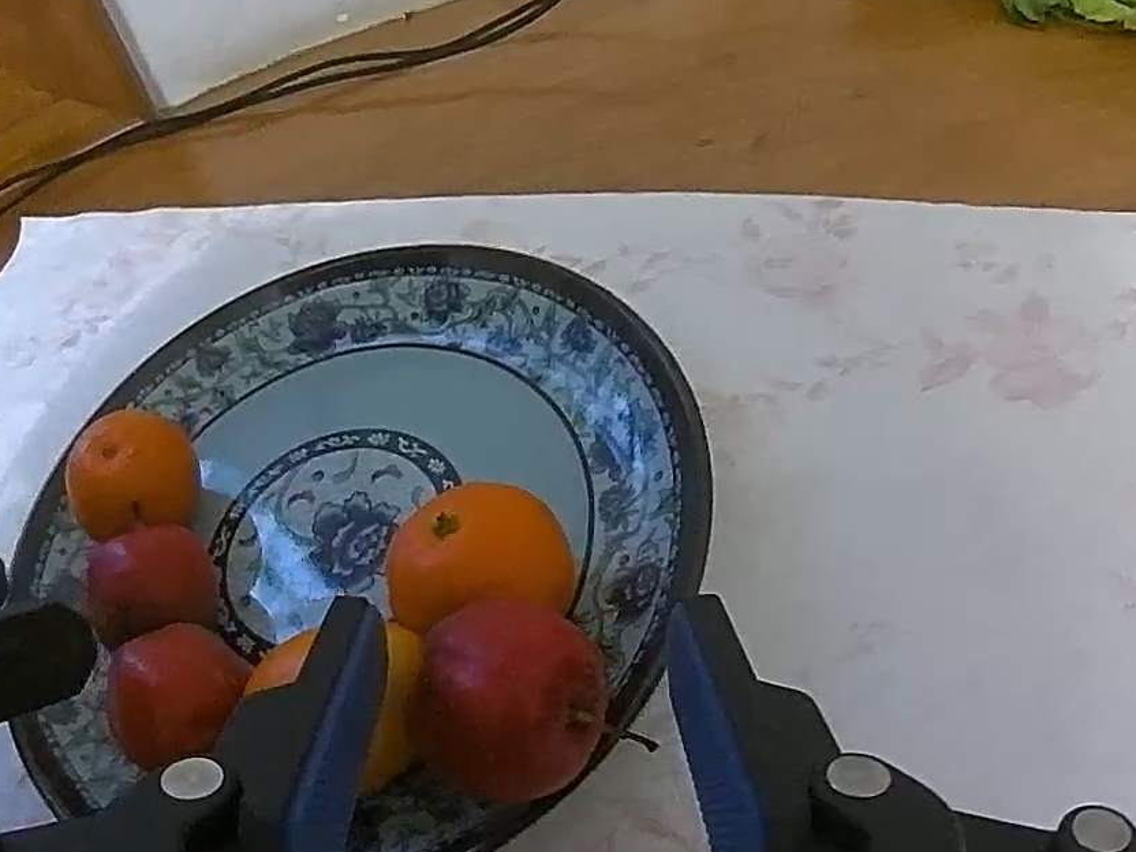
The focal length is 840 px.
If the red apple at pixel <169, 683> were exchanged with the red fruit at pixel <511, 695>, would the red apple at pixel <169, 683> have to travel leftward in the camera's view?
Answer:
no
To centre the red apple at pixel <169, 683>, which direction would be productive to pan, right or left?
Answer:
left
